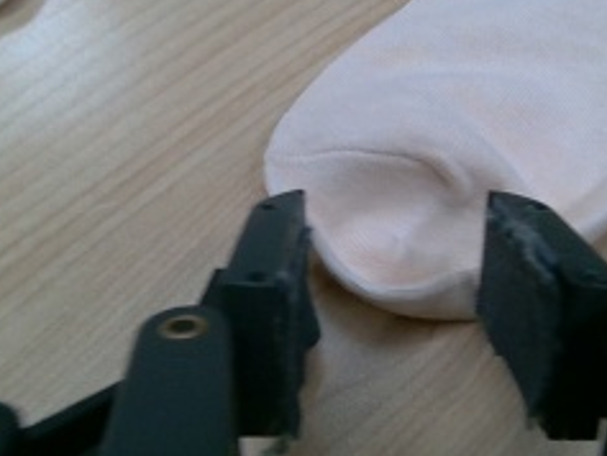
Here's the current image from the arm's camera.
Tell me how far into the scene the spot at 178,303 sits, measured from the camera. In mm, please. 111 mm
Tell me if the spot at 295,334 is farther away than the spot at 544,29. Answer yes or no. no
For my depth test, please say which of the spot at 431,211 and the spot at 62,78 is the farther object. the spot at 62,78
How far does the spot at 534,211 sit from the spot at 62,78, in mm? 117 mm
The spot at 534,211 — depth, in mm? 85 mm
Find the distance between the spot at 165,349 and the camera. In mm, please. 67 mm
